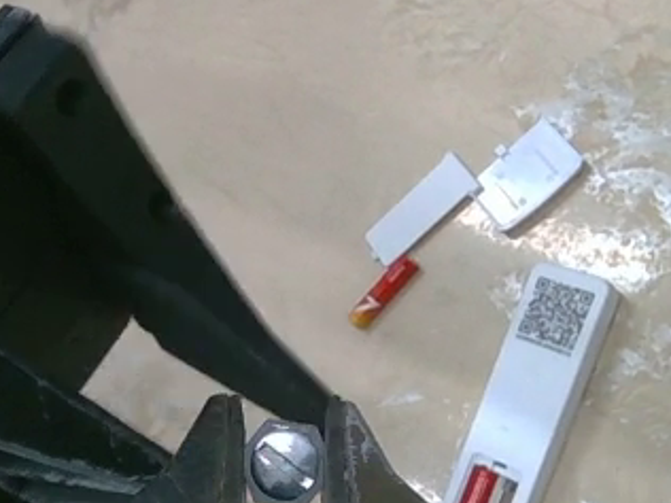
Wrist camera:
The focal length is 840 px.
When you look at this picture and think about how far things are from the camera, which would you say is nearer, the loose battery at (381, 293) or the remote control at (538, 393)? the remote control
When you look at this picture and think about how far things are from the camera, which would you say is nearer, the point at (321, 287) or the seated battery at (476, 493)? the seated battery at (476, 493)
When you look at this picture and think about how far things are from the camera, which would you say is nearer, the point at (319, 400) or the point at (396, 234)? the point at (319, 400)
When you look at this picture and think about how far things are from the camera, which would you say is nearer, the point at (300, 459) or the point at (345, 370)? the point at (300, 459)
When you look at this picture and think about how far things are from the camera, which would you say is nearer, the point at (71, 330) or the point at (544, 308)? the point at (71, 330)
